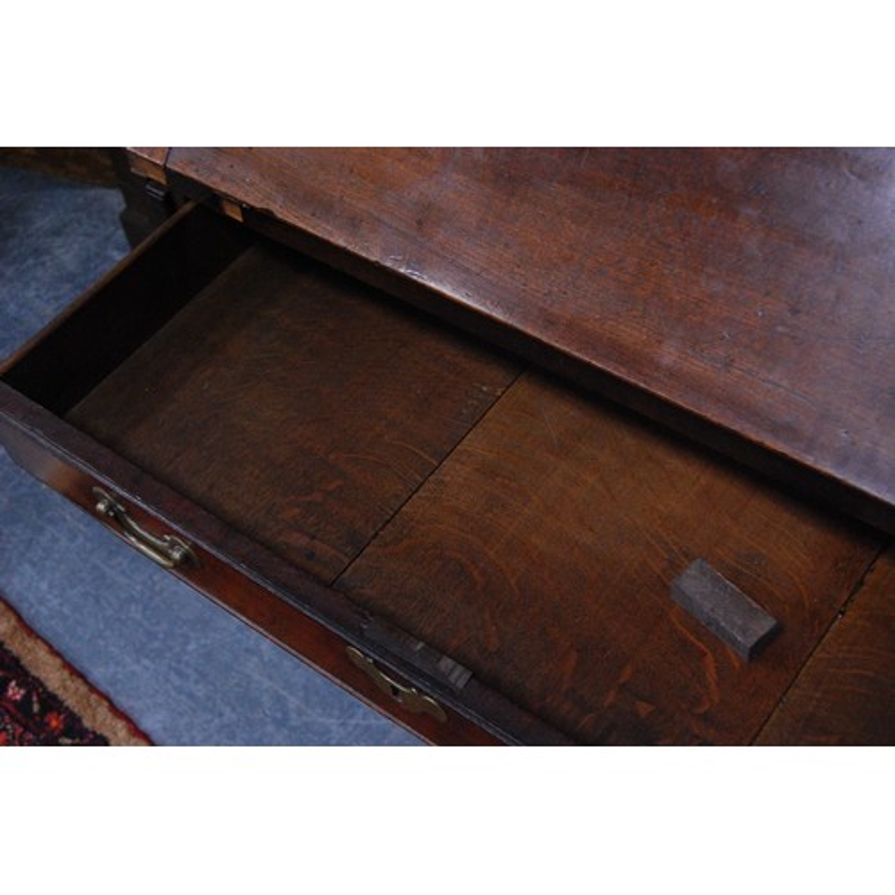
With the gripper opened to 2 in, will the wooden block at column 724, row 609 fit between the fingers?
yes

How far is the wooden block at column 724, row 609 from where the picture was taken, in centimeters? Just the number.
127.6

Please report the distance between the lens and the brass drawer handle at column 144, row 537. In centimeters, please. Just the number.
137.3

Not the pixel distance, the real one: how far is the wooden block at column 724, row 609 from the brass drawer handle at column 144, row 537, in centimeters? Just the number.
39.3

